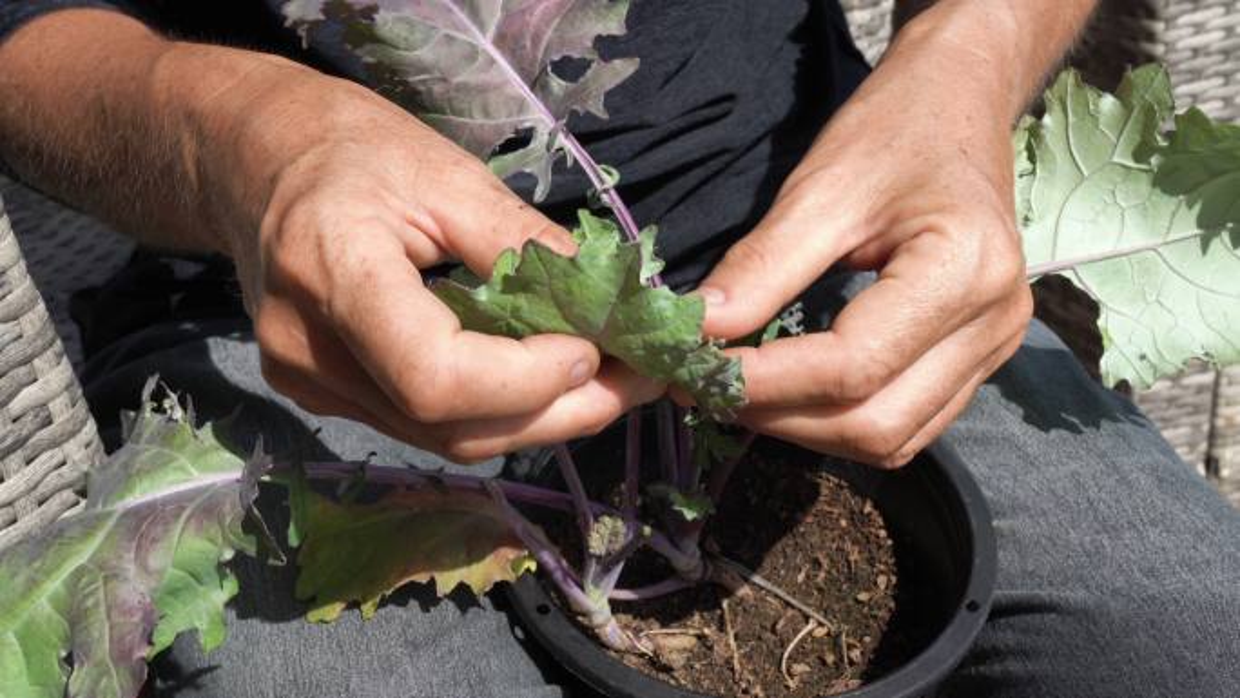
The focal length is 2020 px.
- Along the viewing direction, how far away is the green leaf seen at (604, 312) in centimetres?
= 63.6
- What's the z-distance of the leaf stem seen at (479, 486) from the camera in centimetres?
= 75.9
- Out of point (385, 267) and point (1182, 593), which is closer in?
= point (385, 267)
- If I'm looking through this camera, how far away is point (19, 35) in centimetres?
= 86.9
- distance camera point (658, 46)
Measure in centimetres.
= 91.0
